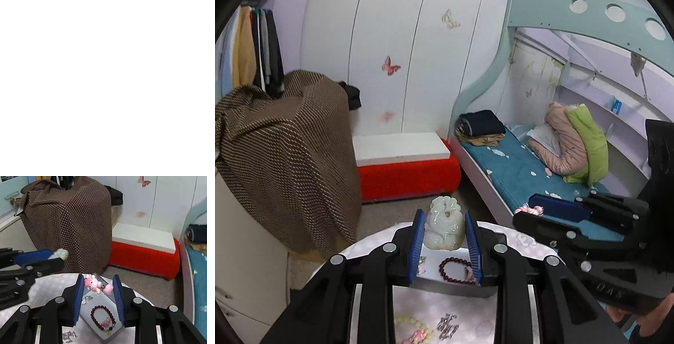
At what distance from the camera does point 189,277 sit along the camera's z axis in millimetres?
724

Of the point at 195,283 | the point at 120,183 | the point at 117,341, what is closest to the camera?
the point at 117,341

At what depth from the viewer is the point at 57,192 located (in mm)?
723

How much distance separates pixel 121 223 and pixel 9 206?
1112 mm

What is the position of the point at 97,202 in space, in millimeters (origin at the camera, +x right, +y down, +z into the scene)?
(-35, -367, 708)

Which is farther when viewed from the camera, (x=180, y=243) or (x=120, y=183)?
(x=180, y=243)

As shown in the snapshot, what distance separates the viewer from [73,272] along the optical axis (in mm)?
774

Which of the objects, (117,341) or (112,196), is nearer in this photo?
(117,341)

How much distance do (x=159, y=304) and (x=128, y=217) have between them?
945 millimetres

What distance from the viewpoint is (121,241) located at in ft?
3.56

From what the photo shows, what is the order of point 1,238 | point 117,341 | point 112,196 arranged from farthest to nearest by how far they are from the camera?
1. point 112,196
2. point 1,238
3. point 117,341

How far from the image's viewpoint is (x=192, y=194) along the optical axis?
0.78 meters

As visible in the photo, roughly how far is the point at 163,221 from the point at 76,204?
0.93 meters

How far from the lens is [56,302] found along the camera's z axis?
0.08 meters

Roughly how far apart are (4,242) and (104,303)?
2.544ft

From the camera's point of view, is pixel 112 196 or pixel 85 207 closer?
pixel 85 207

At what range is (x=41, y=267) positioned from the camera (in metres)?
0.12

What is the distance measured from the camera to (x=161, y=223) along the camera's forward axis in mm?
1119

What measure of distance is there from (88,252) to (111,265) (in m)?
0.62

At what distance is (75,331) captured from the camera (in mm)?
247

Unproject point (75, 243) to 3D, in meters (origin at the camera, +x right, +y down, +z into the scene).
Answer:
(-0.148, -0.090, 0.633)

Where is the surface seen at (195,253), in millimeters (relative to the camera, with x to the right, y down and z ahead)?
(800, -27, 811)

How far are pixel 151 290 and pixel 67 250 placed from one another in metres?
0.88
